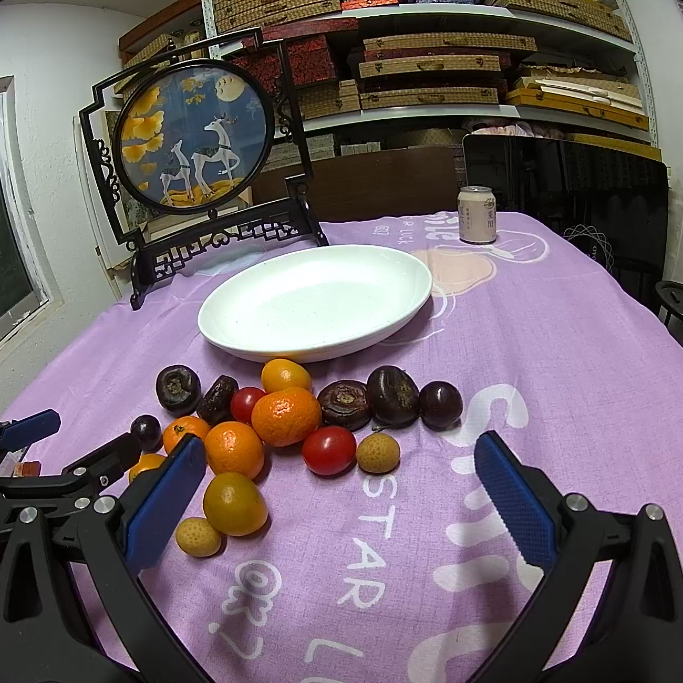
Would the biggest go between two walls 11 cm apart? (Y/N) Y.
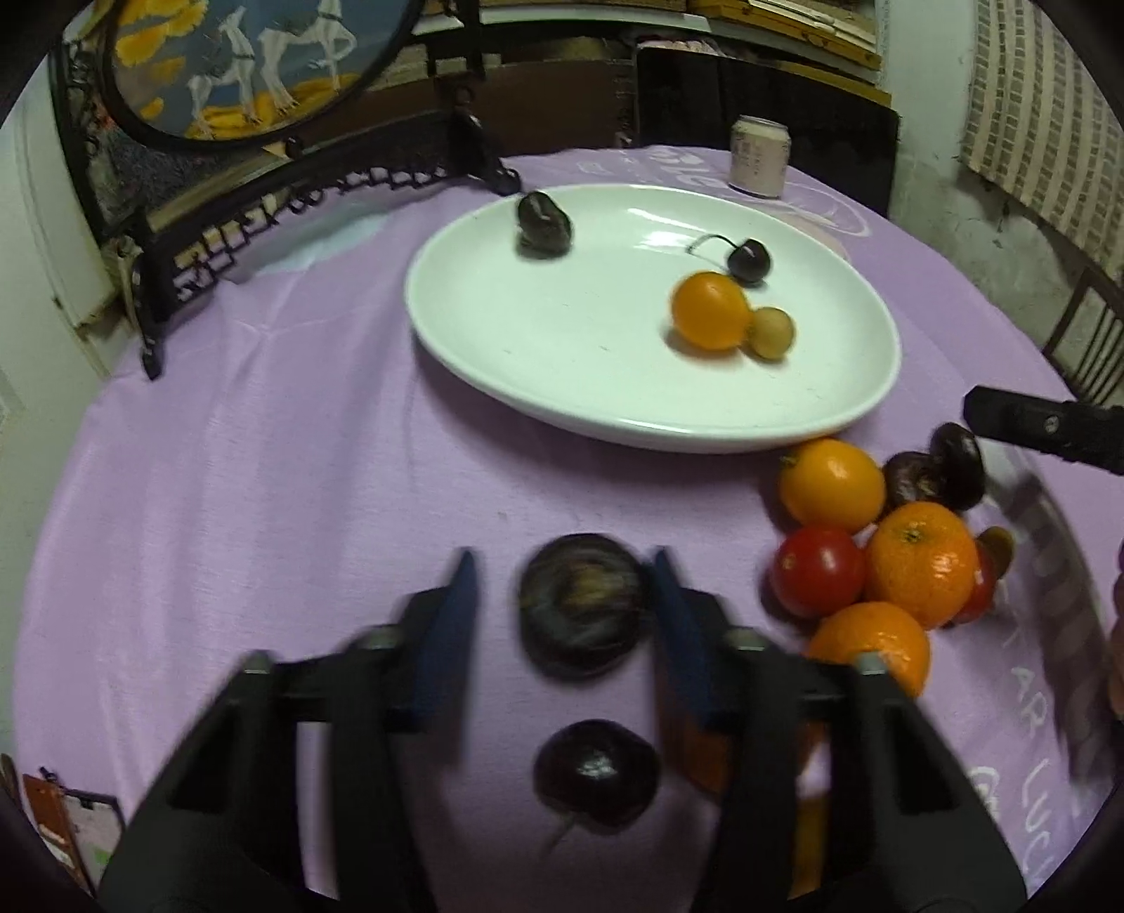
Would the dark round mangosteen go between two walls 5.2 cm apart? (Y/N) Y.
